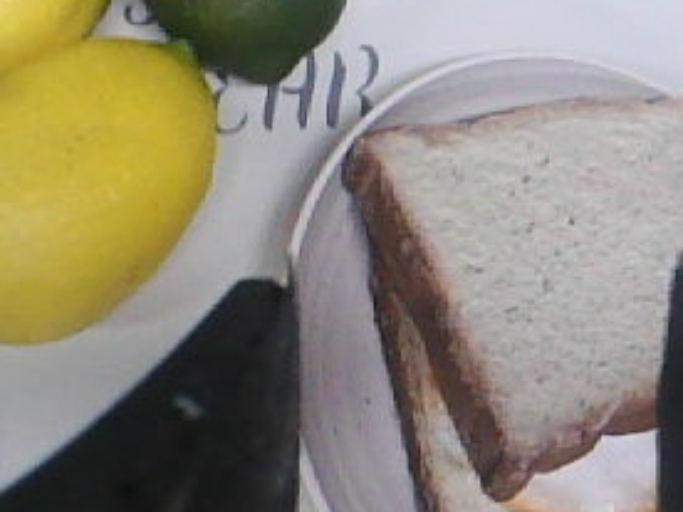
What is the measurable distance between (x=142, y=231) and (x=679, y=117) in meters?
0.18

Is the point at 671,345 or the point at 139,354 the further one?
the point at 139,354

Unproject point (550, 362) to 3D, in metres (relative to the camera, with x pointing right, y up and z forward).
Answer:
(0.055, -0.028, 0.325)

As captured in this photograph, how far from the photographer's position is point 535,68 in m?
0.40

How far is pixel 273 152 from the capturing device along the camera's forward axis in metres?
0.38

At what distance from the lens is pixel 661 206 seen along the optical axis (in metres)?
0.36

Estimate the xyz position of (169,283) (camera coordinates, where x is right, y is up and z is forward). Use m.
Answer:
(-0.048, -0.007, 0.354)

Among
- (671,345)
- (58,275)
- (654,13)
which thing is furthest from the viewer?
(654,13)

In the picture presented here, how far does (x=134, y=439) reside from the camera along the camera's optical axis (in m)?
0.09

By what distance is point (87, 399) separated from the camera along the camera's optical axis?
33.8 centimetres

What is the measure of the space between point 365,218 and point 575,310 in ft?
0.21

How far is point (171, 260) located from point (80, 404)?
0.04m

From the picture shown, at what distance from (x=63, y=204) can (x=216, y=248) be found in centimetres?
7.7

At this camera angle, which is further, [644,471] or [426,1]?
[426,1]

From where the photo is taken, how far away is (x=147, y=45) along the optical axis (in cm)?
32.0

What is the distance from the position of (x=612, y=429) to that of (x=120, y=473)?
25.9 cm

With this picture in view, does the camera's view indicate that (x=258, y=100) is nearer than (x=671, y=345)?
No

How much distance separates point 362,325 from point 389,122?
0.06 meters

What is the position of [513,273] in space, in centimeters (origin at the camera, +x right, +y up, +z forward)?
(4.7, -0.5, 33.7)

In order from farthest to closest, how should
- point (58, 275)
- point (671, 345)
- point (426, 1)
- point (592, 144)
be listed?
point (426, 1)
point (592, 144)
point (58, 275)
point (671, 345)

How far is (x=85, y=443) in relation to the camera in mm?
89

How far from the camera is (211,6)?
326 millimetres

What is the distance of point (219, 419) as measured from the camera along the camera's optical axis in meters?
0.09
